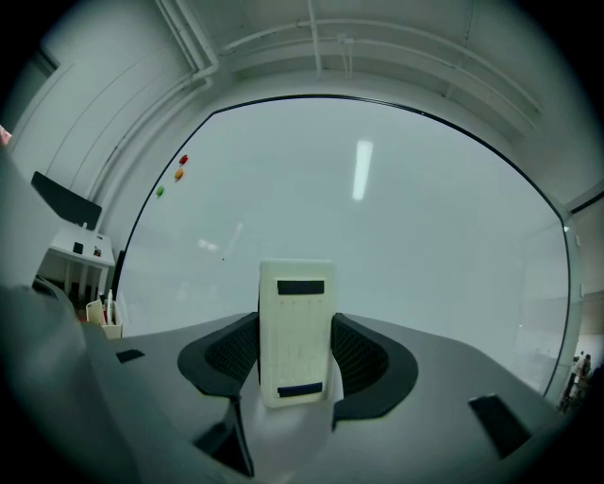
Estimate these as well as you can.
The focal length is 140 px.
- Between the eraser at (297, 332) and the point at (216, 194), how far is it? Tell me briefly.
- The distance from the point at (216, 194) to the eraser at (297, 332) is 23.2 cm.
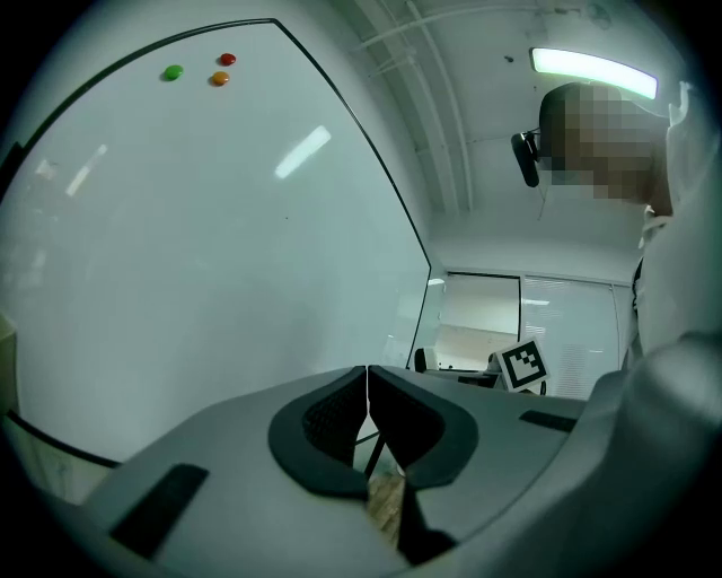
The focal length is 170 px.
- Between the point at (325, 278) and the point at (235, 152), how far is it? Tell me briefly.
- The distance from the point at (235, 152) to the point at (325, 278) is 27.4 cm.
